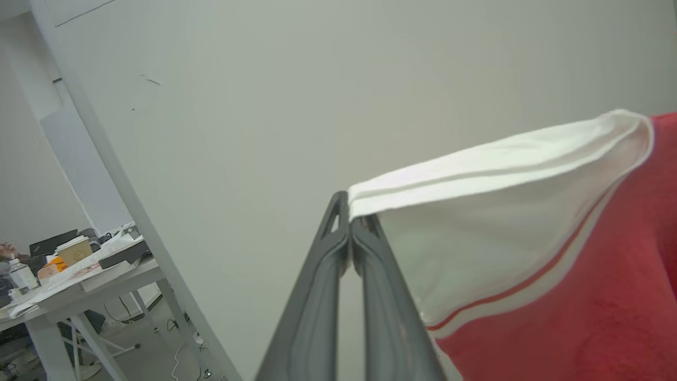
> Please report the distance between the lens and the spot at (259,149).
That's 30.8 cm.
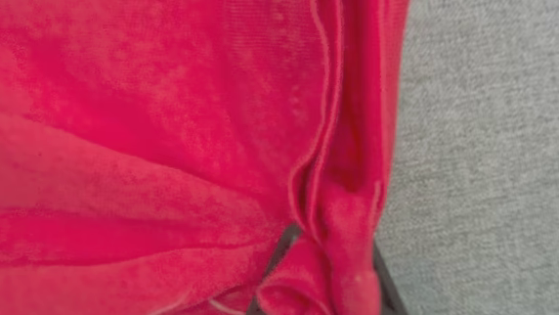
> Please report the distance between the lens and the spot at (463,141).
That's 11.5 cm.
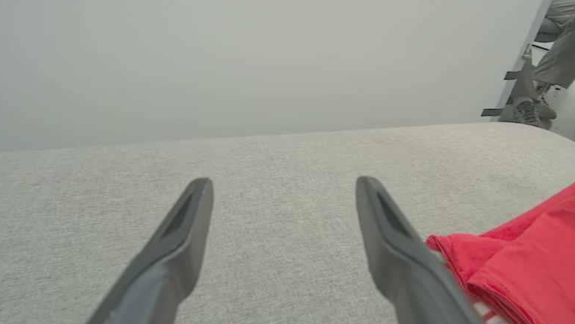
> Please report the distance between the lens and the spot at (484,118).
That's 90.7 cm.
